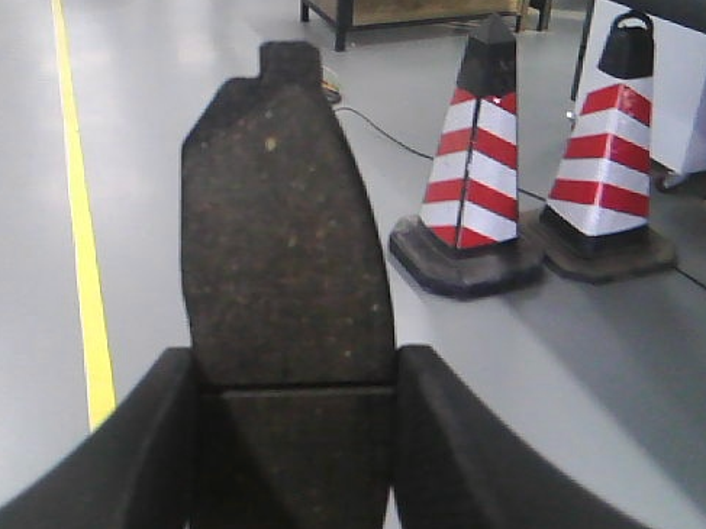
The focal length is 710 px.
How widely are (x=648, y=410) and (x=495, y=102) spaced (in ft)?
2.495

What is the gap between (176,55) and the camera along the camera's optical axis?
3404 mm

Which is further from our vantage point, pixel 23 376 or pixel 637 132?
pixel 637 132

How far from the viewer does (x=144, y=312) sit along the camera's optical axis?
173.0 cm

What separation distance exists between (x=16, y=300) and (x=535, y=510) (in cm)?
187.9

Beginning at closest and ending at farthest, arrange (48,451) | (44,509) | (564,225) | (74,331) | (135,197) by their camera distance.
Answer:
(44,509), (48,451), (74,331), (564,225), (135,197)

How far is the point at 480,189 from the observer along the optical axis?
1816 mm

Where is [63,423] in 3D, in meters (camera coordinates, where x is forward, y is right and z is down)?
(1.422, -0.581, 0.320)

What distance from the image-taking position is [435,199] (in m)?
1.916

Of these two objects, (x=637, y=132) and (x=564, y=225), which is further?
(x=564, y=225)

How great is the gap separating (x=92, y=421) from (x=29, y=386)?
19.8 cm

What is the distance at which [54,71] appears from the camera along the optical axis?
319.0cm

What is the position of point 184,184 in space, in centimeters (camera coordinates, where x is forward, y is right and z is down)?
(15.0, -3.6, -1.7)

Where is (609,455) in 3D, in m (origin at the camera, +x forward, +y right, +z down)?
(1.455, 0.491, 0.366)

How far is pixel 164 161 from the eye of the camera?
95.83 inches

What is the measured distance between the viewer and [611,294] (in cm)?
188.7

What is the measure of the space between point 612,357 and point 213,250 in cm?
166.6

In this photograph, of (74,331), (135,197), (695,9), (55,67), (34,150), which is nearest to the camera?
(695,9)

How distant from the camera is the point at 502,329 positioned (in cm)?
177.3

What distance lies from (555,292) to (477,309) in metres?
0.223

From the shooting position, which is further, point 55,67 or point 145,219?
point 55,67

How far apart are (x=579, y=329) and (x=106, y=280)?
46.83 inches

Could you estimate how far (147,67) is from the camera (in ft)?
10.659
